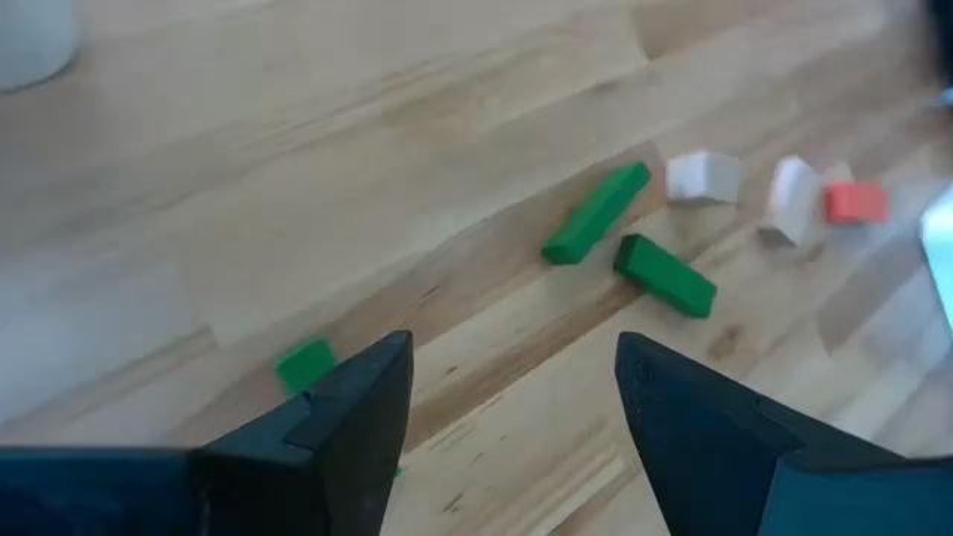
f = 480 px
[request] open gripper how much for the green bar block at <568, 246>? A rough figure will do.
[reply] 2 centimetres
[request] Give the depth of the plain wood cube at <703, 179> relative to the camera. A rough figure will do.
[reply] 29 centimetres
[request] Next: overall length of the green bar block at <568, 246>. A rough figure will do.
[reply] 8 centimetres
